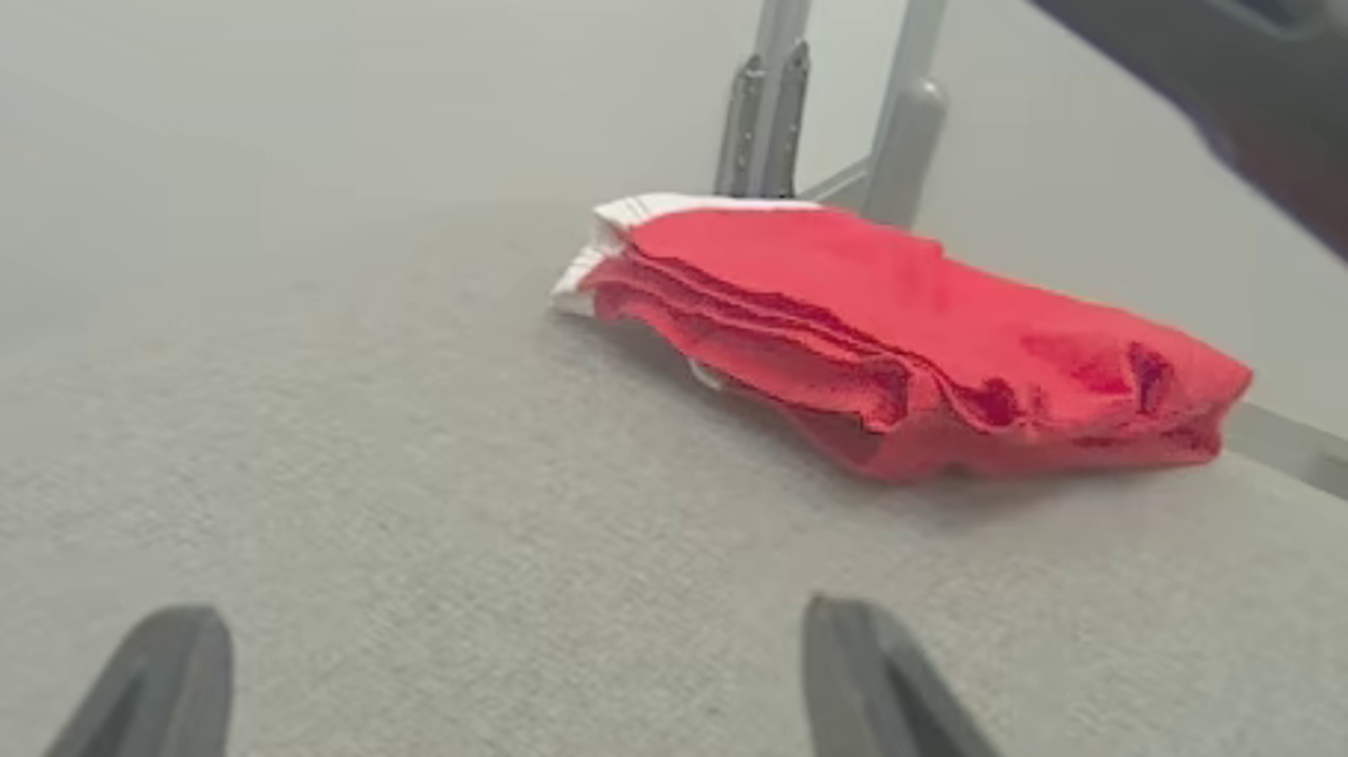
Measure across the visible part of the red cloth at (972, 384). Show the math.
Physical span: about 17.8 cm
Edge pixels: (618, 255), (1187, 463)
Apparent span = sqrt((1187 - 618)^2 + (463 - 255)^2) = 606 px
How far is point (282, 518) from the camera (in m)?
0.358
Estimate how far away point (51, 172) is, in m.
0.745
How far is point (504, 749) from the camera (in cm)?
29.7
